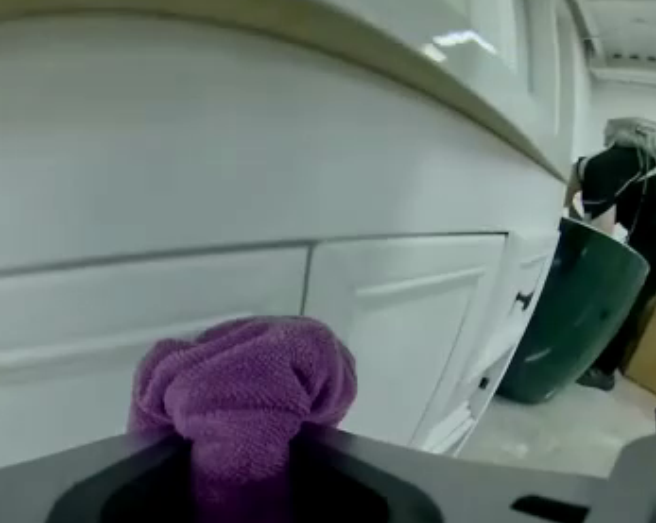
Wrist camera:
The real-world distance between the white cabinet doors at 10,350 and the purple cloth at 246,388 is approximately 100mm.
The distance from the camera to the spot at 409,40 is 123mm.
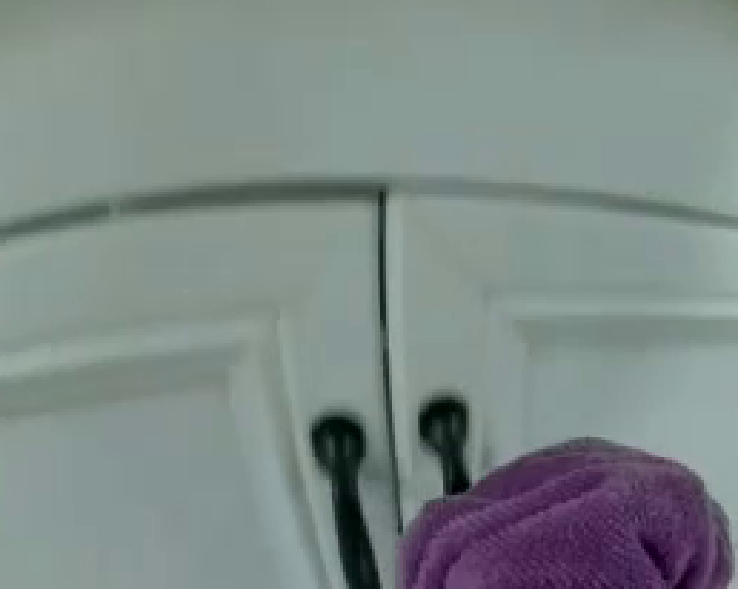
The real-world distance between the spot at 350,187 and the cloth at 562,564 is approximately 110mm.
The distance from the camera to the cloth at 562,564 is 63mm.
